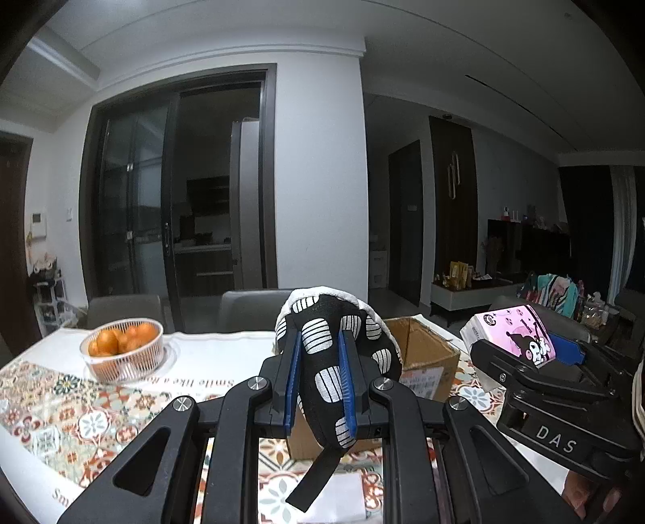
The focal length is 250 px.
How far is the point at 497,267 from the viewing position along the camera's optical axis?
2460 millimetres

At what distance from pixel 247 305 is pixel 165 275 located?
1.105 meters

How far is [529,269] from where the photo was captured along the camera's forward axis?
2611 millimetres

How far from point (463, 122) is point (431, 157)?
0.760 m

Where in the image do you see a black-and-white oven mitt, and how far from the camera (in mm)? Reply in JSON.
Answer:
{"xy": [336, 346], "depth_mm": 108}

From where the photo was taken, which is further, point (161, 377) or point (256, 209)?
point (256, 209)

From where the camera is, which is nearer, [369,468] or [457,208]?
[369,468]

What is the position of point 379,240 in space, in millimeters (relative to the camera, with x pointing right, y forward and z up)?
(928, 3767, 530)

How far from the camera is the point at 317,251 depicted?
5.001 feet

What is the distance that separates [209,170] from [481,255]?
144.60 inches

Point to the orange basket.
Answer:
[122,348]

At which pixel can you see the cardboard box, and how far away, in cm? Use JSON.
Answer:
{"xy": [423, 351], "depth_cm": 36.4}

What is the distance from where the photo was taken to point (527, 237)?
2.512 meters

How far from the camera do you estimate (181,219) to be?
3.293 metres

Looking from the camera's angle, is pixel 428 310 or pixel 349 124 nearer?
pixel 349 124

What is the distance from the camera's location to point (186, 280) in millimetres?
3211

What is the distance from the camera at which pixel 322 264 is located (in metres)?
1.546

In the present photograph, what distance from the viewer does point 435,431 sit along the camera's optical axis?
6.1cm

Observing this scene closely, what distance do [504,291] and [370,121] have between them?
107.85 inches

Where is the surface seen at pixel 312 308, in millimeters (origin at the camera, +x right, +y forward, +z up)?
(-3, 116, -16)
